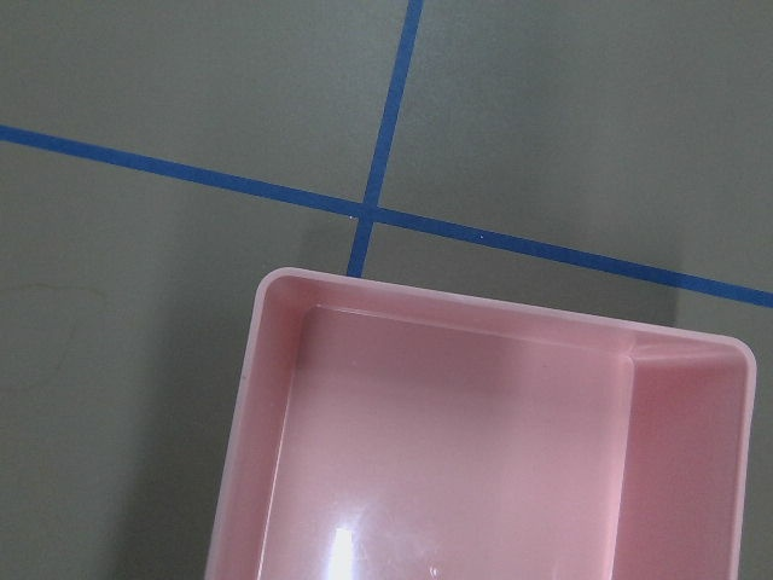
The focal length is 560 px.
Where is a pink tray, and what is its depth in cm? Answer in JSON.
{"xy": [425, 434], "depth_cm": 35.6}
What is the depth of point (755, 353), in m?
0.38
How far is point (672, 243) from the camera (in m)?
0.38
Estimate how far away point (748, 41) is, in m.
0.40
